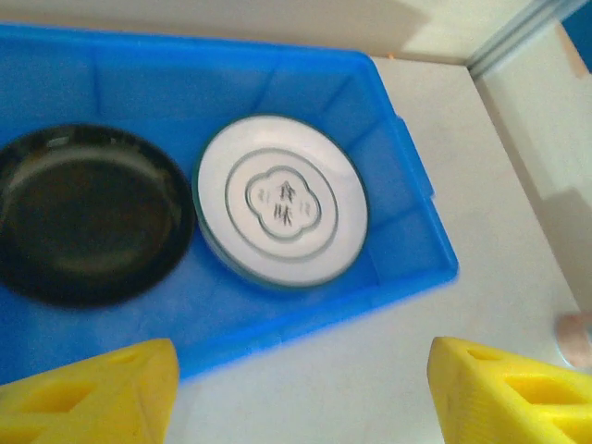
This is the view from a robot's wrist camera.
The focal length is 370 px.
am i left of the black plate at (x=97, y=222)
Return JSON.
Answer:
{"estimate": false}
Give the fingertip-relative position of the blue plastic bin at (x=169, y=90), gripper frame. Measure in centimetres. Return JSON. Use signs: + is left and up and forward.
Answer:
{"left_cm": 11.3, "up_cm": 3.9, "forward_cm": 26.1}
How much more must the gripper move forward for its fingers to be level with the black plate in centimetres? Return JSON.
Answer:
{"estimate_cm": 18.1}
